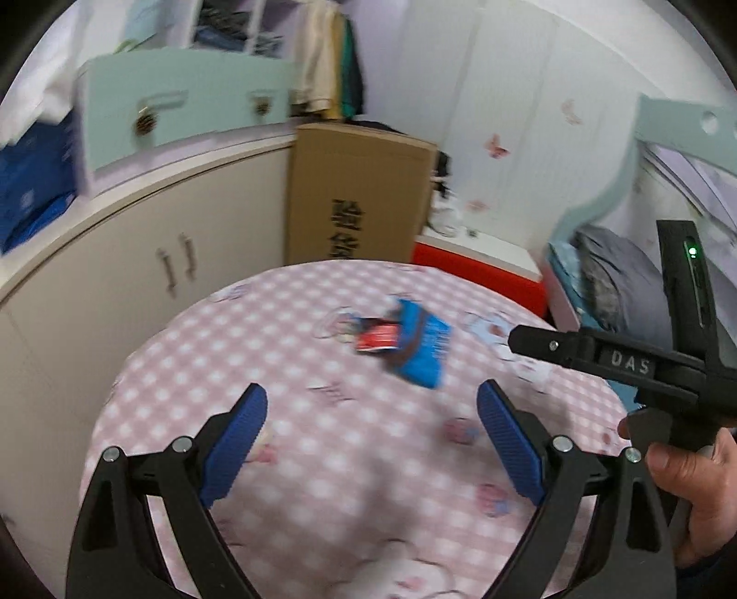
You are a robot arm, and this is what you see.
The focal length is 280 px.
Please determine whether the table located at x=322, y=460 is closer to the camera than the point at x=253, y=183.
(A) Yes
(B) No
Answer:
A
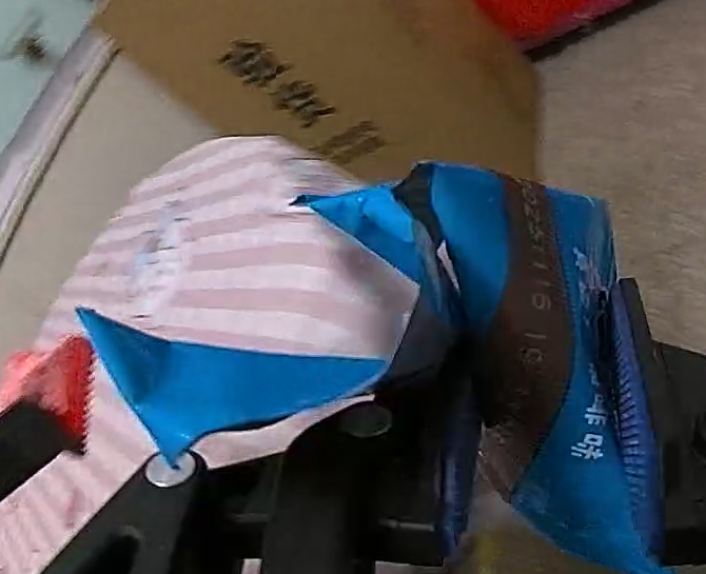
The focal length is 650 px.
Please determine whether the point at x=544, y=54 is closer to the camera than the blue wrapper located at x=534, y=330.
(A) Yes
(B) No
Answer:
B
